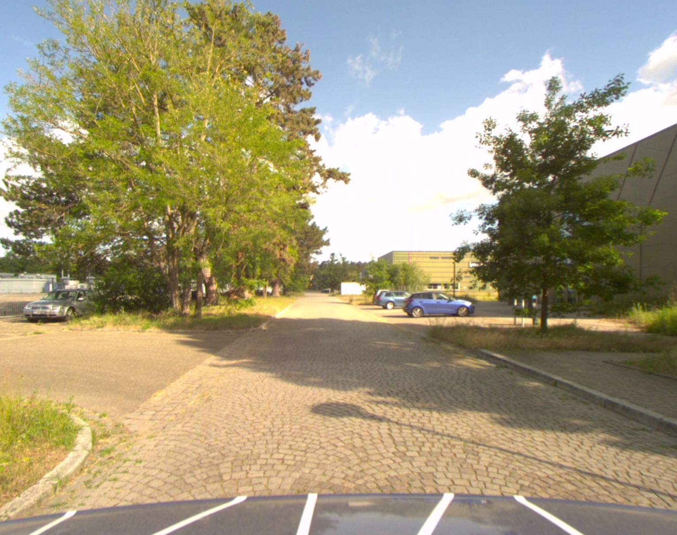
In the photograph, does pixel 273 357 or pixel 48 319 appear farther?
pixel 48 319

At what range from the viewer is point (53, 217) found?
1934cm

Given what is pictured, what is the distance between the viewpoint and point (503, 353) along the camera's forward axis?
9792mm

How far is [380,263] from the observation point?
144 ft

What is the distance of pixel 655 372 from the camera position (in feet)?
24.4

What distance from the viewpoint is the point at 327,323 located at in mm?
18871

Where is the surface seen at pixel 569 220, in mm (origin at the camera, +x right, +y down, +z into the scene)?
(6216, -1243, 11450)

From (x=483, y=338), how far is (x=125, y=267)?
16220 mm

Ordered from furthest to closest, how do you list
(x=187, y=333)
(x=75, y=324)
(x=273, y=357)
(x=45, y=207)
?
(x=45, y=207)
(x=75, y=324)
(x=187, y=333)
(x=273, y=357)

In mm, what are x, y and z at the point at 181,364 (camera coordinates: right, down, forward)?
(-3495, 2150, 8566)

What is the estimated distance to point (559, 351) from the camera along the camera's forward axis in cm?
972

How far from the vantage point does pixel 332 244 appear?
2241 inches

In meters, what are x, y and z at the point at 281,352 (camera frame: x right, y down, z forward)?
(-1.53, 2.26, 10.49)

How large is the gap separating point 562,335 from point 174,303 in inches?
572

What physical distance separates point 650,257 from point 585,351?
18975 millimetres

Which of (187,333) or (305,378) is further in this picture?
(187,333)

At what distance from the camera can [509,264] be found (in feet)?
42.8

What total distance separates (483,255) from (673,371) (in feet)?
17.8

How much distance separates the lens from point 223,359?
9.59m

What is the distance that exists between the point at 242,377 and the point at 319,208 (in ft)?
26.9

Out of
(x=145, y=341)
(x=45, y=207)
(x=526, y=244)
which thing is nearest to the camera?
(x=526, y=244)

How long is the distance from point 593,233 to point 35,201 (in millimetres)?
23826

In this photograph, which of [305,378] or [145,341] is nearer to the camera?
[305,378]
